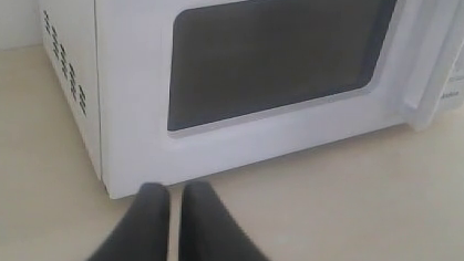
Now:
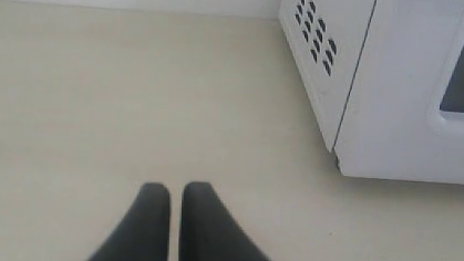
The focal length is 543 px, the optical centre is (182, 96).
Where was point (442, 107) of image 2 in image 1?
[169, 129]
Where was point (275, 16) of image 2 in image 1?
[39, 41]
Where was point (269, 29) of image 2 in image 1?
[37, 55]
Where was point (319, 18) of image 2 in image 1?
[69, 63]
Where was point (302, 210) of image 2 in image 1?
[86, 237]
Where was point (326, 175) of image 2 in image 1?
[102, 197]
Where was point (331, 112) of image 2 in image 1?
[93, 147]
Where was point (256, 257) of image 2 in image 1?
on the gripper
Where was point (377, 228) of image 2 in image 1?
hidden
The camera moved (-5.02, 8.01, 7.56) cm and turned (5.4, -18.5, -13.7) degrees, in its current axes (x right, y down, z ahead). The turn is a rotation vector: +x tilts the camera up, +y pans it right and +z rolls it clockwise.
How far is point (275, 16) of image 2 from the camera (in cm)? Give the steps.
Same point in image 1: (39, 41)
Lens distortion: small
With the camera's turn undone = (39, 41) rotated by (-5.4, 18.5, 13.7) degrees = (227, 83)
Disparity in y = 83 - 16 = 67 px
Pixels from centre = 83 - 96 = -13 px
Depth = (focal length × move down - pixels from centre × move ahead) / disparity = (543 × 8.01 - (-13) × 7.56) / 67 = (4349.43 - (-98.28)) / 67 = 4447.71 / 67 = 66.4 cm
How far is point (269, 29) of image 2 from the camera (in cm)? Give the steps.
Same point in image 1: (37, 55)
Lens distortion: small
With the camera's turn undone = (37, 55) rotated by (-5.4, 18.5, 13.7) degrees = (222, 95)
Disparity in y = 95 - 29 = 66 px
Pixels from centre = 95 - 96 = -1 px
Depth = (focal length × move down - pixels from centre × move ahead) / disparity = (543 × 8.01 - (-1) × 7.56) / 66 = (4349.43 - (-7.56)) / 66 = 4356.99 / 66 = 66.0 cm
